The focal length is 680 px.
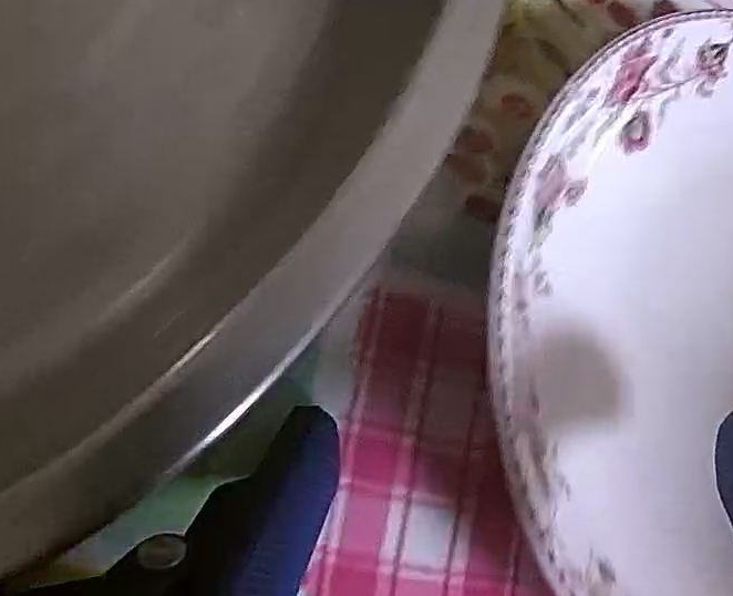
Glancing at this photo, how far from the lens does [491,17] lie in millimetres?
87

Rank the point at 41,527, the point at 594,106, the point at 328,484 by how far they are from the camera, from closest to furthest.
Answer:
the point at 41,527 < the point at 328,484 < the point at 594,106

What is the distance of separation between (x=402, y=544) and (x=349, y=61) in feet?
0.29

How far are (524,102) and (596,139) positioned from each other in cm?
2.6

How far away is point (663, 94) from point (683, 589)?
0.374ft

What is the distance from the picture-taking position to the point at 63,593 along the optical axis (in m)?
0.08

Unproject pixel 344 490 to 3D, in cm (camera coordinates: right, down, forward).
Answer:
(-0.5, 3.7, 12.8)

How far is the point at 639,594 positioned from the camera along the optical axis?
0.401ft

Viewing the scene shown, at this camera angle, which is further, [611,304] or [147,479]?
[611,304]

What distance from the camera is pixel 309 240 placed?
0.07m

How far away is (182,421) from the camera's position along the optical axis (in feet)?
0.22

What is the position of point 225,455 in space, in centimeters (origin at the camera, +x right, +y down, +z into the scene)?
(-2.8, 3.0, 12.5)

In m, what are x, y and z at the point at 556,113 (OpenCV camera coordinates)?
(0.035, -0.035, 0.122)

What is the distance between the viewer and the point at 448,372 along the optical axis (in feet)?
0.45

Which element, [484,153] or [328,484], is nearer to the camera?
[328,484]

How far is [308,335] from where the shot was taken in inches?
2.82

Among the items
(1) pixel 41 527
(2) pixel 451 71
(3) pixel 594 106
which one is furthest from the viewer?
(3) pixel 594 106

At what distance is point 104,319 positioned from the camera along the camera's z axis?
0.10m

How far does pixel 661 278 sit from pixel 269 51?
0.10 meters

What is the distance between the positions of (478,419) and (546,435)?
0.046 ft

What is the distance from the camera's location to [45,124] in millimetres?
109

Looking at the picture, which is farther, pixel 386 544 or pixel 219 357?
pixel 386 544

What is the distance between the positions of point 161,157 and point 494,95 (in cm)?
8.4
